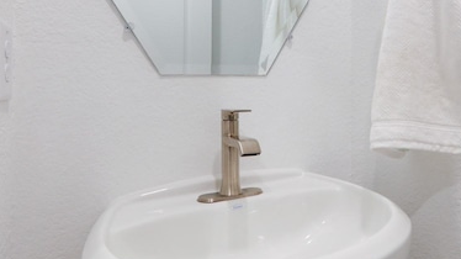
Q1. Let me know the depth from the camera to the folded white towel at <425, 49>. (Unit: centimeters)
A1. 74.5 centimetres

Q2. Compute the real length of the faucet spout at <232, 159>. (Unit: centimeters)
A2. 15.7 centimetres

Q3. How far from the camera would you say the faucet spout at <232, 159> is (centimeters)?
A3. 83.1 centimetres

